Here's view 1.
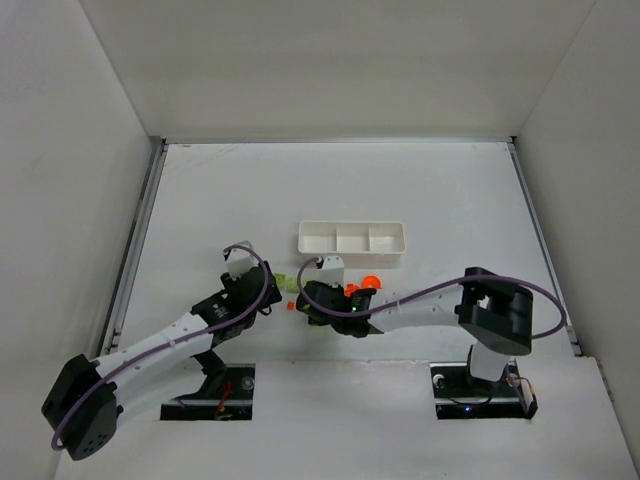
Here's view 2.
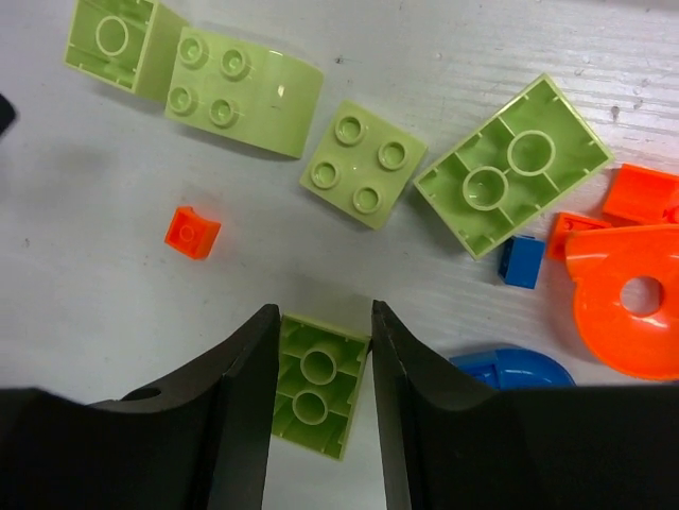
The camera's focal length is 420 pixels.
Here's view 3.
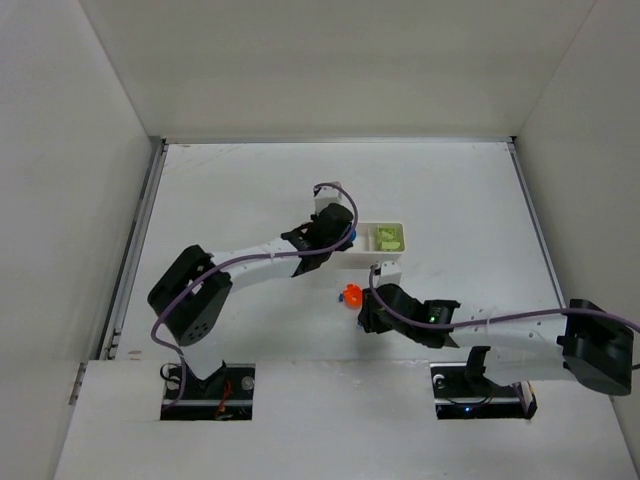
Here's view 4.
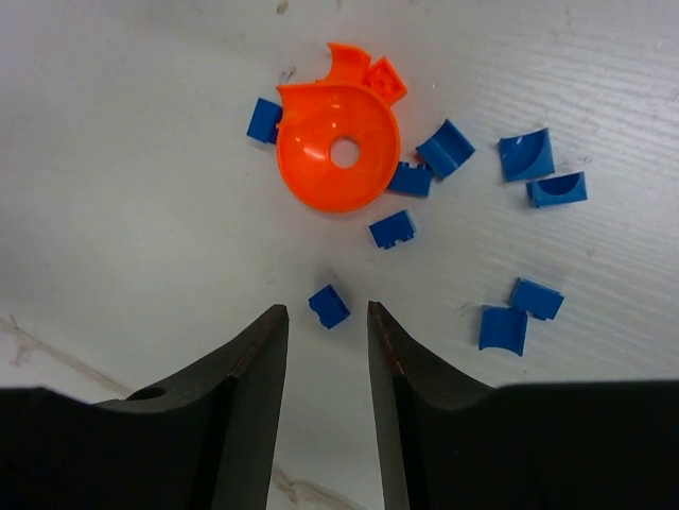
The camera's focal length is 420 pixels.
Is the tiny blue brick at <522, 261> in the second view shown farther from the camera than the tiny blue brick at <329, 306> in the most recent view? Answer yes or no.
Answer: no
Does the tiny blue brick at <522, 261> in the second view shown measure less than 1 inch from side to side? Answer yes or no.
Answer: yes
